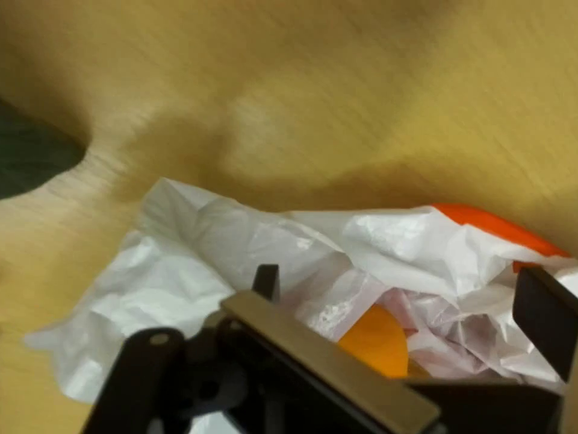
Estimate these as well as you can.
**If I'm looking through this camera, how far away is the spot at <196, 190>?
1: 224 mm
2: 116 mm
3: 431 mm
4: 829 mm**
1

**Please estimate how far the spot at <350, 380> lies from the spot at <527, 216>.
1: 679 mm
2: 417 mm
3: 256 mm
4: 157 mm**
3

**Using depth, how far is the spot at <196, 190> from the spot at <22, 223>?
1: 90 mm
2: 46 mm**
1

